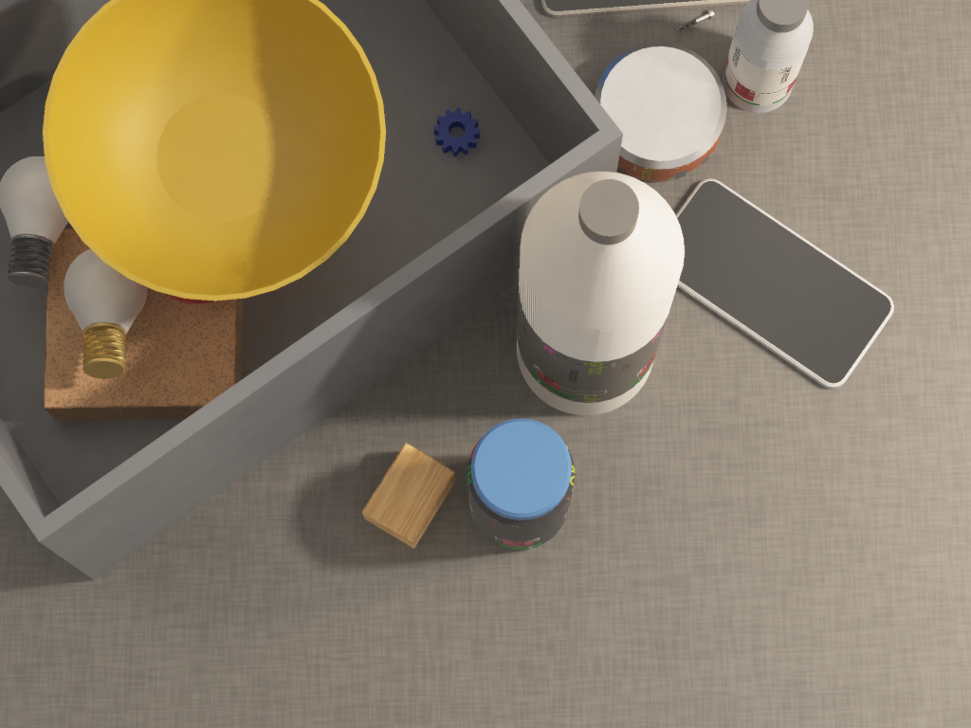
Q: Quick one: depth of the bulb near 30,220? In meters, please. Answer in JSON.
A: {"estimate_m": 1.35}
Q: More than 0.9 m between the camera and the spot at 515,74? Answer in JSON.
A: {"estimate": true}
Q: Checking: how far is the block near 409,495 from my camera right now? In meters, please. Answer in JSON.
A: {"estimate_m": 1.36}
Q: Given 0.55 m, is the bottle near 767,53 nearer the camera than that? Answer in JSON.
A: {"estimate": false}
Q: Checking: how far is the gear near 451,123 from my camera right now? In meters, please. Answer in JSON.
A: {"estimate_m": 1.43}
